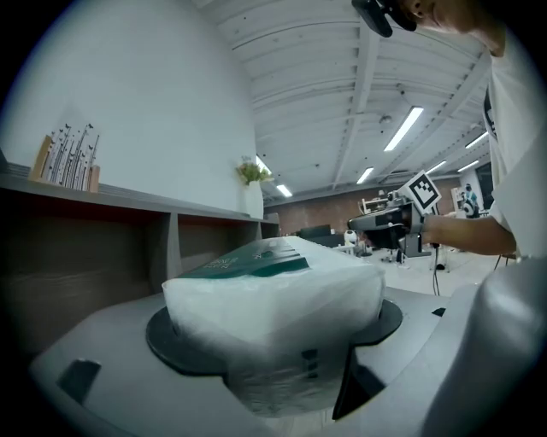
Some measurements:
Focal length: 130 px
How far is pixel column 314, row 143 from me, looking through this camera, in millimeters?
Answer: 2453 millimeters
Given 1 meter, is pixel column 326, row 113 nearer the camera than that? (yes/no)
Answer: no
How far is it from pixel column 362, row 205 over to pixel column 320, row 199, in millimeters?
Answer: 1718 millimeters
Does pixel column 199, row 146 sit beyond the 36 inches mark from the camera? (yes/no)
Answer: no
